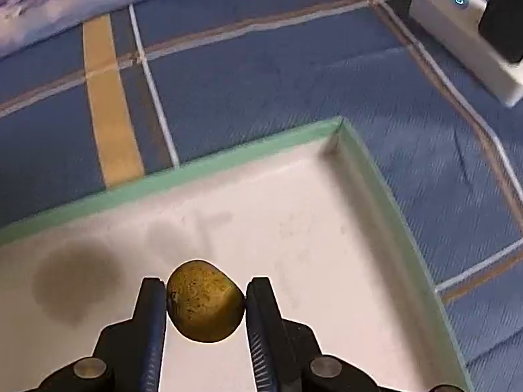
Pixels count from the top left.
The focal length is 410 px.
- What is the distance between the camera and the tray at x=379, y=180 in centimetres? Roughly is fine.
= 20
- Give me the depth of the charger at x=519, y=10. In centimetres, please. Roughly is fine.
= 19
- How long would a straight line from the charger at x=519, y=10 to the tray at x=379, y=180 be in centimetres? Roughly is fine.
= 16
